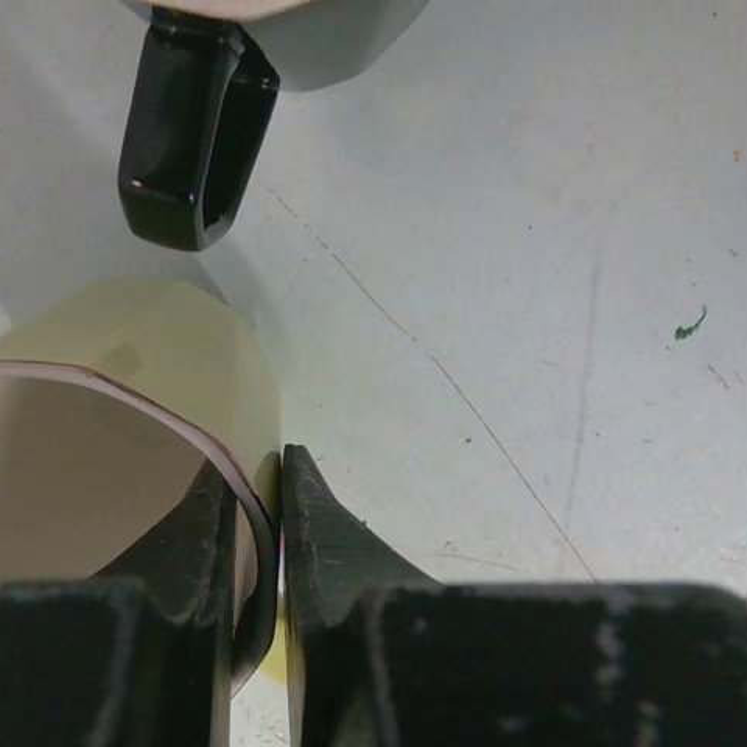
Q1. To approach the mug at 17,467 from its side facing away from the gripper, should you come in from the left or right, in the camera's view?
A1. left

Q2. If you average the pixel positions of the black cup at 206,78 and the mug at 17,467, is the result to the right or left of the black cup at 206,78?
A2. left

Q3. Which vertical rule-of-thirds line is the black cup at 206,78 farther from: right or left?
A3. right

